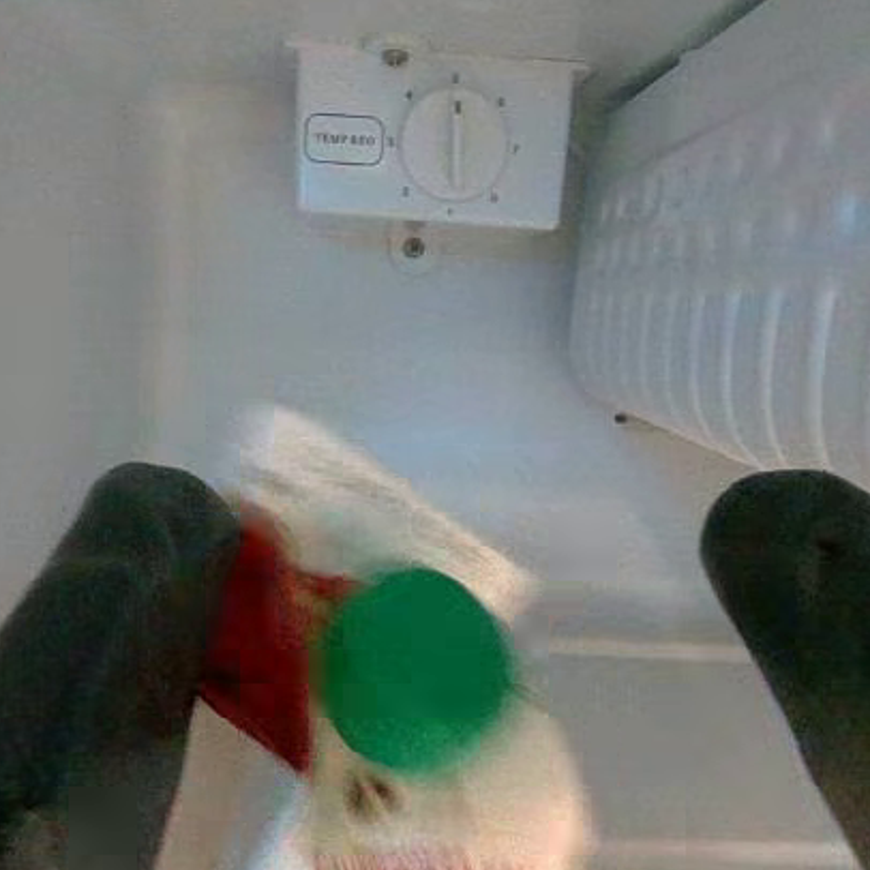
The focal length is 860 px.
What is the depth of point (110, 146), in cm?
28.8
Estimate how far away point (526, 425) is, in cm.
31.5
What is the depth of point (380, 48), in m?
0.26
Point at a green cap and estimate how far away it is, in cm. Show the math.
Pixel: (414, 669)
Endpoints: (344, 605), (479, 740)
Span in pixels = sqrt((479 - 344)^2 + (740 - 605)^2) = 191 px
Physical span: about 2.2 cm
Depth = focal length * physical span / span in pixels = 860 * 2.2 / 191 = 9.9 cm
